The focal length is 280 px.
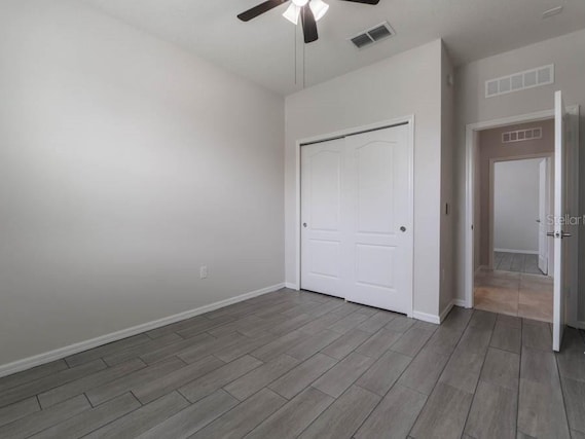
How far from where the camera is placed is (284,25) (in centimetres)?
262

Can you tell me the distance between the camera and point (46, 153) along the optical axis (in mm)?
2083

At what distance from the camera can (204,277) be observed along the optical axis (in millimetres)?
3182

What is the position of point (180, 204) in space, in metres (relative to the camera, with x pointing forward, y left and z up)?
(2.96, 1.22, 0.17)

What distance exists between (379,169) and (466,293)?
5.99 feet

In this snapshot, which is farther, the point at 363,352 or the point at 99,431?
the point at 363,352

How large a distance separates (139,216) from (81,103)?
1.06 metres

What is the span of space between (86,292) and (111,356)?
58cm

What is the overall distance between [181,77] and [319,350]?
10.0 ft

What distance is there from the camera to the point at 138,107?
260 cm

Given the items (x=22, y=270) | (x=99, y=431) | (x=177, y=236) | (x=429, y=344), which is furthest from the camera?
(x=177, y=236)

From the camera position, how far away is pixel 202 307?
3161 millimetres

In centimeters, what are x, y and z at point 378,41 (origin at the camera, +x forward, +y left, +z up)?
(291, -88, 183)

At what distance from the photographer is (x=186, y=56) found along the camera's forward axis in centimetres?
299

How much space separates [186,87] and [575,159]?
13.1 feet

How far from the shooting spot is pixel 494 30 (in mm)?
2777

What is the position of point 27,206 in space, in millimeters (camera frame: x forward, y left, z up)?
(1999, 1998, 100)

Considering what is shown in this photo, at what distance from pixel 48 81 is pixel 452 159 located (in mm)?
4059

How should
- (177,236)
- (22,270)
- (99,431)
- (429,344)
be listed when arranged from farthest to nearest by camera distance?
(177,236)
(429,344)
(22,270)
(99,431)

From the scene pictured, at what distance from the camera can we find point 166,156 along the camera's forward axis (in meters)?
2.83

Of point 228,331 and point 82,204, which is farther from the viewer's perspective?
point 228,331

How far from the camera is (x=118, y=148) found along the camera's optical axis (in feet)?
8.14

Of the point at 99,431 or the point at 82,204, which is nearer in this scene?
the point at 99,431
